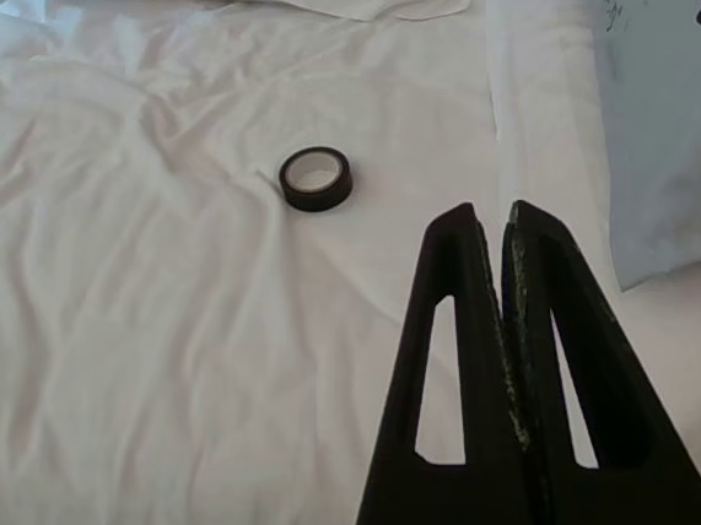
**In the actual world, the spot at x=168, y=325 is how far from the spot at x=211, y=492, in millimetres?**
They're about 122 mm apart.

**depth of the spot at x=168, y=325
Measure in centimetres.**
The spot at x=168, y=325 sits about 52.6 cm away.

